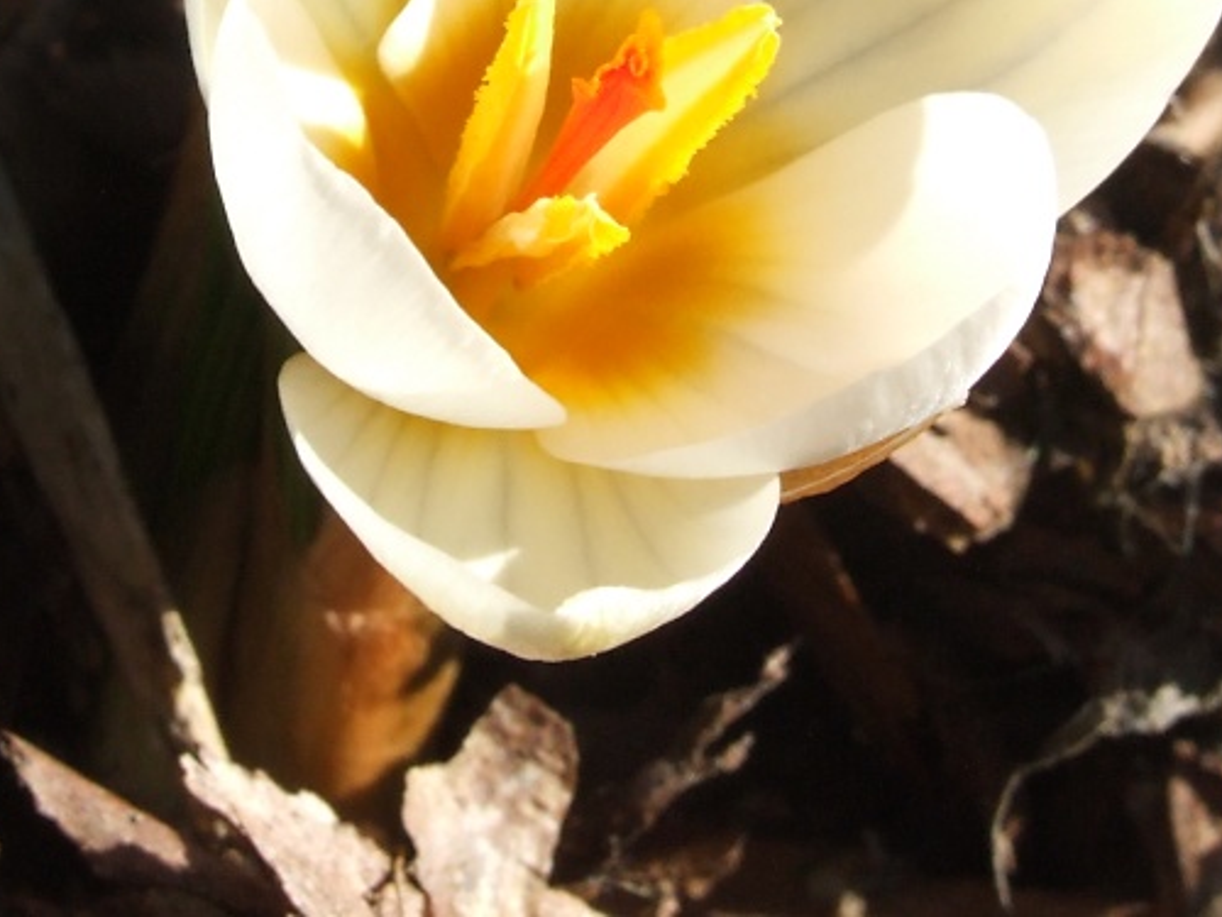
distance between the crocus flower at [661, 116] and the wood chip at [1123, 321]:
1.6 in.
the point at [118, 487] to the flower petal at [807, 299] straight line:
1.5 in.
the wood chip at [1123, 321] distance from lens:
6.7 in.
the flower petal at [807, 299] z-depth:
5.4 in.
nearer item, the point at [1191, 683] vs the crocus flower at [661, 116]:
The crocus flower at [661, 116].
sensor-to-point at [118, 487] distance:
6.1 in.
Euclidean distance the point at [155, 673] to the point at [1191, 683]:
2.1 in.
